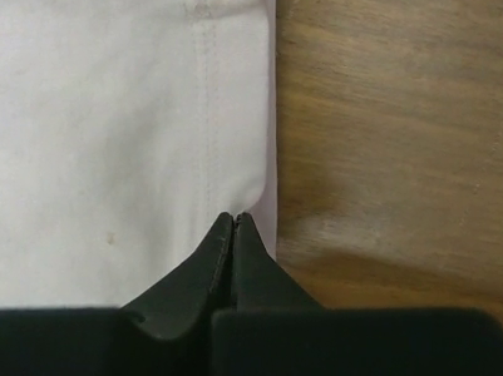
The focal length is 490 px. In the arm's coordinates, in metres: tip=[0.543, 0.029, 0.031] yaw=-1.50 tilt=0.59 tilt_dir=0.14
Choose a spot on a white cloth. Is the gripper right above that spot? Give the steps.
White cloth: pixel (57, 125)
Where the gripper would land: (236, 214)
Gap right in the picture ≈ -0.055 m
Gap up in the picture ≈ 0.029 m
Picture right, in the arm's axes = (cos(yaw), sin(yaw)) = (cos(-1.50), sin(-1.50)) = (0.071, -0.997)
Picture up, in the arm's axes = (-sin(yaw), cos(yaw)) = (0.997, 0.071)
Move = gap right × picture right + gap up × picture up = -0.055 × (0.071, -0.997) + 0.029 × (0.997, 0.071) = (0.025, 0.057) m
New position = tip + move = (0.543, 0.029) + (0.025, 0.057) = (0.568, 0.086) m
Distance to move = √(0.025² + 0.057²) = 0.062 m
Lined up (within 0.02 m)? 0.062 ≥ 0.02, so no
